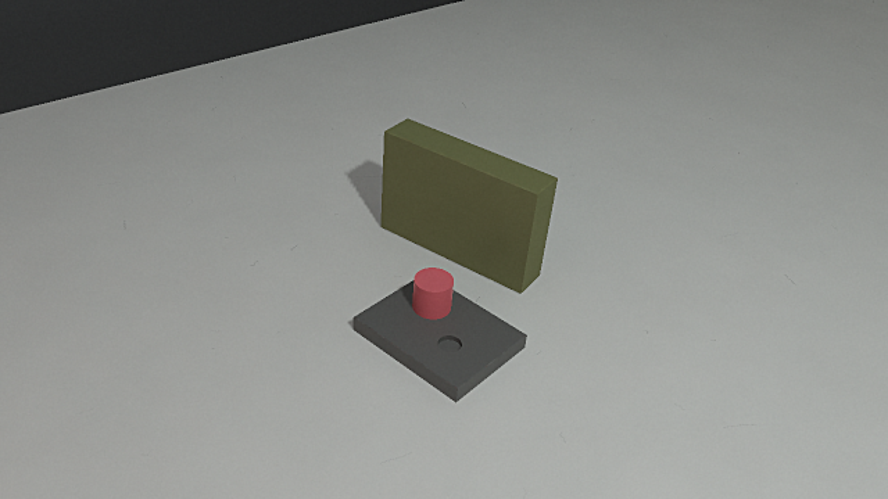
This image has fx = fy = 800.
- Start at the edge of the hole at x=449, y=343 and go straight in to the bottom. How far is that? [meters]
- about 0.003m
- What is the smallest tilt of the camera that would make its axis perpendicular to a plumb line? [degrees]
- about 36°
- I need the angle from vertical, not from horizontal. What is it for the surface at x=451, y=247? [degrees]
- about 0°
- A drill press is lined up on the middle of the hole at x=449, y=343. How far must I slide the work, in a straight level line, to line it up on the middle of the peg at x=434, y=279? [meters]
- about 0.031m
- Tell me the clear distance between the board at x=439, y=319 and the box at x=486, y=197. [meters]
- about 0.029m
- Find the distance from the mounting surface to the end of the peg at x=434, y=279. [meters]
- about 0.019m
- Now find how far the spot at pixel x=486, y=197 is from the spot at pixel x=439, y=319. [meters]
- about 0.076m
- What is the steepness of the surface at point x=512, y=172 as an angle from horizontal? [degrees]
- about 0°
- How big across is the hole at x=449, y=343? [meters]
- about 0.013m
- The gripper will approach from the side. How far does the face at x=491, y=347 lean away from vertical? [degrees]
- about 90°
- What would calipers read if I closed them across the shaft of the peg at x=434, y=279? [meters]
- about 0.022m
